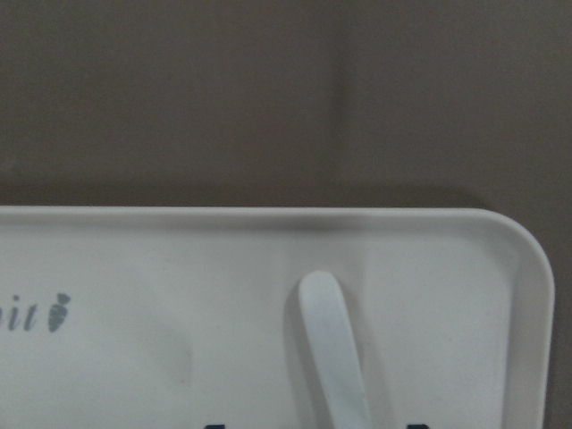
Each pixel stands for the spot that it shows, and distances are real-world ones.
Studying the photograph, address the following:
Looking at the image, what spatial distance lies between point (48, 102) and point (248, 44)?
0.081m

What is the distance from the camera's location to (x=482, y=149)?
0.165 m

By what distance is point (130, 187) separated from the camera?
16.6 cm

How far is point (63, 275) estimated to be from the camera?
0.554 ft

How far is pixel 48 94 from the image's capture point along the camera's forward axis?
16.2 centimetres

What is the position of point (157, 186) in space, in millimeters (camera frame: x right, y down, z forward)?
(-51, -12, 166)

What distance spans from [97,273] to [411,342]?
0.132m

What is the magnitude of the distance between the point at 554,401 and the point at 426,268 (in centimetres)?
8.2

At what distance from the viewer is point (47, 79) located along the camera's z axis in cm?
16.2

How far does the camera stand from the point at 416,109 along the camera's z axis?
0.163 metres

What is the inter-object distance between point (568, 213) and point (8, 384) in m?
0.242

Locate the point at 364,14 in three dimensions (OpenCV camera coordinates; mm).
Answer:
(30, -77, 159)

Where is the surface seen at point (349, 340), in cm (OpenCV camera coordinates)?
(2.6, 5.1, 17.1)

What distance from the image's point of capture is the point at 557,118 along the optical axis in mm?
163

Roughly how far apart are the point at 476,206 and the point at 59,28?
0.179 m

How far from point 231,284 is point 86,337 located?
0.065 meters

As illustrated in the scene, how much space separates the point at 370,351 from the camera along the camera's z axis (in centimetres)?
17.2

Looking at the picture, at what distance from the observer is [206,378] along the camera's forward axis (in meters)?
0.173
